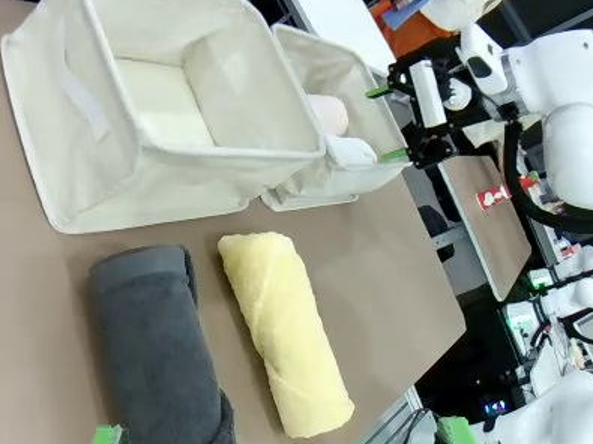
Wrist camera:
Q1. If the dark grey towel near column 171, row 404 were pushed sideways toward the image's middle, would it go right or left?
A1. Right

Q2. Which side of the dark grey towel near column 171, row 404 do I nudge, left or right, so it ends up closer to the middle of the image?
A2. Left

